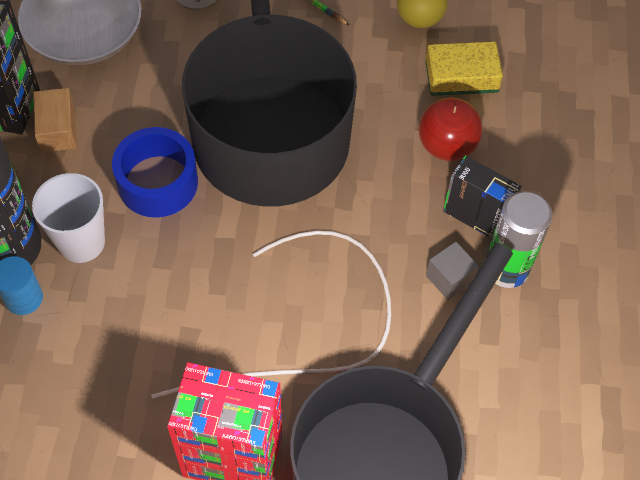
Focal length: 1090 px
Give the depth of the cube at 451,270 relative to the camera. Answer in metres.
1.21
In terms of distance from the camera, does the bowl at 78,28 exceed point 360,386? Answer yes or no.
yes
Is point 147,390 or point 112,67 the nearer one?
point 147,390
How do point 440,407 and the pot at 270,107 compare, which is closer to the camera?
point 440,407
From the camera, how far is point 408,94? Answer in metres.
1.38
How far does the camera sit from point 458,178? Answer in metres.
1.22
